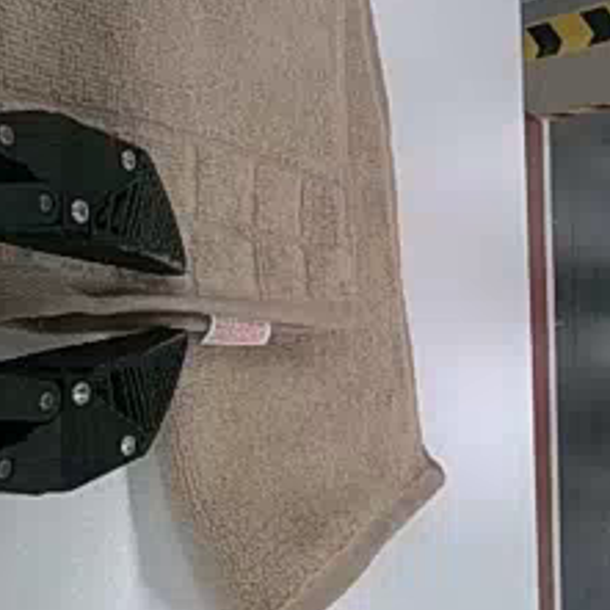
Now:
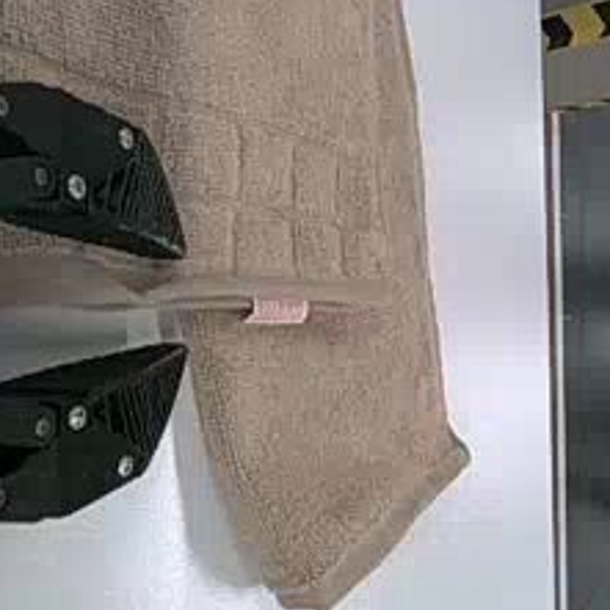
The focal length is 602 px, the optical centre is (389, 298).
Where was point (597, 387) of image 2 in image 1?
[593, 389]
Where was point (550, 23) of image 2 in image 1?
[539, 31]
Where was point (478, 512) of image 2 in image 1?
[457, 530]
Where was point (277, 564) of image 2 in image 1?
[233, 597]
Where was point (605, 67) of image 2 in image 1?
[595, 74]
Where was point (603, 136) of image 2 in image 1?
[592, 143]
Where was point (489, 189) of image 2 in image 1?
[467, 203]
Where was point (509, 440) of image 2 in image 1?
[489, 456]
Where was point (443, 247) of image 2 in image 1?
[418, 263]
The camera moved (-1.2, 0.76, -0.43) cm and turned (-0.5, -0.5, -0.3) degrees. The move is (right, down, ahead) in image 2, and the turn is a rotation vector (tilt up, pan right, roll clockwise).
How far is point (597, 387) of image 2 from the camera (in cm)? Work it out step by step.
Match in image 1: (593, 389)
Lens distortion: small
With the camera's turn undone = (593, 389) rotated by (0.5, 0.5, 0.3) degrees = (598, 385)
Disparity in y = 385 − 387 = -2 px, too small to triangulate
Depth by eye ≈ 361.0 cm
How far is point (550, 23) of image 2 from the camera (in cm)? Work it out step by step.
Match in image 1: (539, 31)
Lens distortion: small
With the camera's turn undone = (539, 31) rotated by (0.5, 0.5, 0.3) degrees = (547, 25)
Disparity in x = 547 − 550 = -3 px, too small to triangulate
Depth by eye ≈ 207.4 cm
